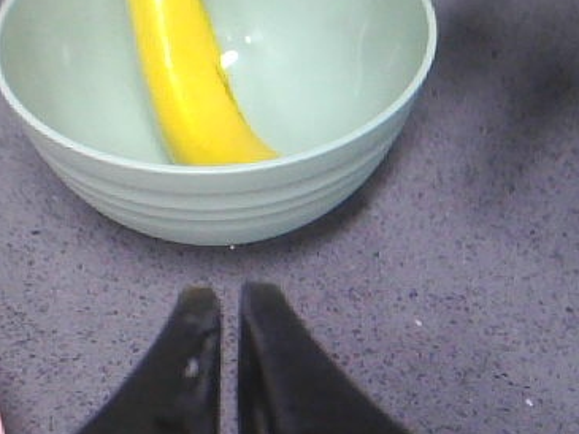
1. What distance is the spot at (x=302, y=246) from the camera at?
about 0.382 m
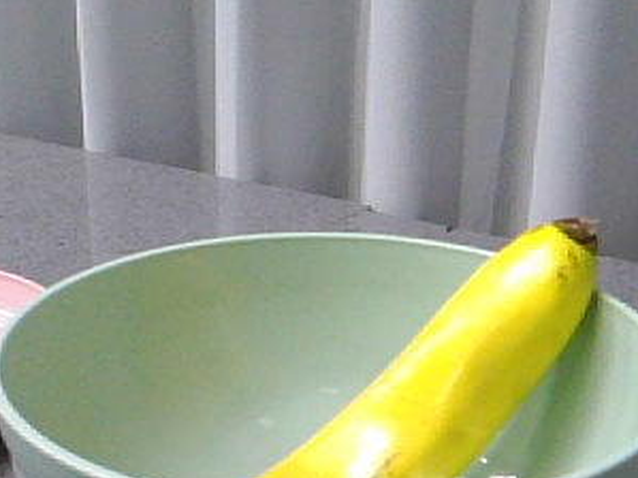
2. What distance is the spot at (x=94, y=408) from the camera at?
about 0.346 m
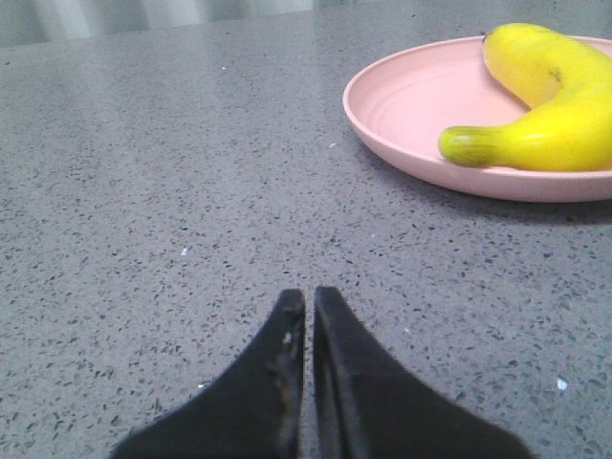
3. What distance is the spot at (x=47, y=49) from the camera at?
about 0.578 m
